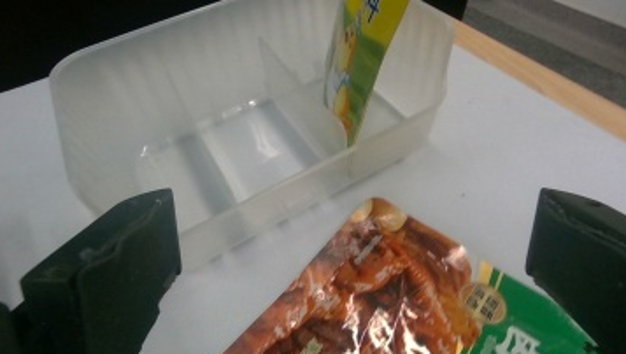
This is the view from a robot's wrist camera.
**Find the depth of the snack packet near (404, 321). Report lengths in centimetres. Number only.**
20.2

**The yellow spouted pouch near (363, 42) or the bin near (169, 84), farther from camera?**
bin

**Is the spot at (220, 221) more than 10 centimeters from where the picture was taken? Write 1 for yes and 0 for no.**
1

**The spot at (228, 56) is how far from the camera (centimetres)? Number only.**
30.5

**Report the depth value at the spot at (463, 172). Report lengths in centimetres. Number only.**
27.6

